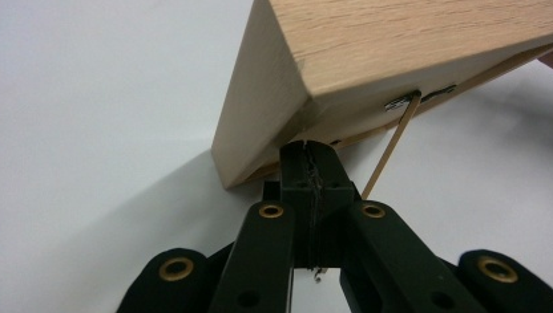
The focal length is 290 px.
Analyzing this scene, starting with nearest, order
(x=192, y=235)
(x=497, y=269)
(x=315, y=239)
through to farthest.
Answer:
(x=497, y=269) < (x=315, y=239) < (x=192, y=235)

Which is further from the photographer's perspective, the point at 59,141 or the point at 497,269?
the point at 59,141

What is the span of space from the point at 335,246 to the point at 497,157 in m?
0.185

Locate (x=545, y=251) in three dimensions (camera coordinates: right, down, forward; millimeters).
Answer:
(153, 54, 162)

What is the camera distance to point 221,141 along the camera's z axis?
13.7 cm

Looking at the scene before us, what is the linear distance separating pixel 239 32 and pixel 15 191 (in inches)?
7.48

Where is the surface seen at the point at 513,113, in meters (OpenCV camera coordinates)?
(0.193, -0.035, 0.231)

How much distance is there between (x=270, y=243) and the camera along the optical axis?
0.061m

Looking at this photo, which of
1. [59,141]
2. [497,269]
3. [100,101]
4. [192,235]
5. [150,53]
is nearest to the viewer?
[497,269]

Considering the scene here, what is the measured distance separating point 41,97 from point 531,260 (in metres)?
0.305

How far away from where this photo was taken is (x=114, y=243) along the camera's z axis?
13.6 centimetres

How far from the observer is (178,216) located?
147 millimetres

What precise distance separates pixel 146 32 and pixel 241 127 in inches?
7.12

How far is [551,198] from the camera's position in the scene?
18.5 cm

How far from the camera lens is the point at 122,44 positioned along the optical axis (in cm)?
21.9

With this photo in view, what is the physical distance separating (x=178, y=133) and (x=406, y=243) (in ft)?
0.492

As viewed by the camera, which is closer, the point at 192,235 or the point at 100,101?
the point at 192,235

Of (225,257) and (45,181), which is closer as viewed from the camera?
(225,257)

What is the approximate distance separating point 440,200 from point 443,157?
0.036 meters

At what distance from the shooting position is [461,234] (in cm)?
16.2

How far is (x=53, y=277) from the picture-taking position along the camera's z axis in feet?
0.409

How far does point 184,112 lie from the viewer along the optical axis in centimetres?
18.8

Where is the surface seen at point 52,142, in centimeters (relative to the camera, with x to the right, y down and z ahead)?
(-12.8, -0.8, 16.3)
